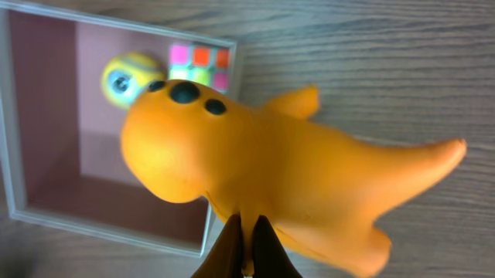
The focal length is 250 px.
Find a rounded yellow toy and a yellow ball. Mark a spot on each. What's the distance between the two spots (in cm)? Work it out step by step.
Rounded yellow toy: at (212, 135), depth ~ 11.5 cm
Yellow ball: at (133, 69), depth ~ 23.0 cm
Gap across the image ~ 10.7 cm
Depth gap = 23.0 - 11.5 = 11.5 cm
Straight-line distance = sqrt(gap across the image**2 + depth gap**2) = sqrt(10.7**2 + 11.5**2) = 15.7 cm
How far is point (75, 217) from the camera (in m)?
0.25
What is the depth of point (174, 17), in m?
0.26
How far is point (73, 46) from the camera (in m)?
0.28
